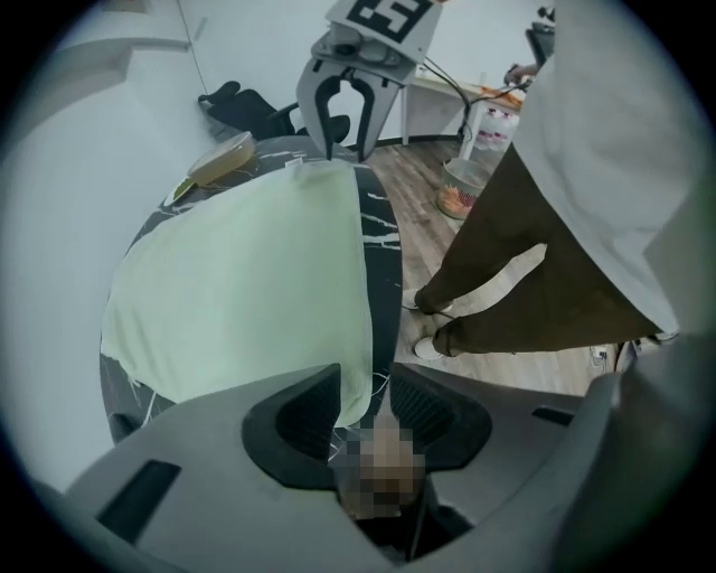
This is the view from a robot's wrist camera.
pixel (358, 203) → the towel at pixel (246, 281) length: 5.6 inches
camera depth of pixel (241, 264): 6.1 inches
pixel (508, 196) or the towel at pixel (246, 281) in front: The towel at pixel (246, 281)
pixel (396, 290) depth (from camera): 5.2 inches
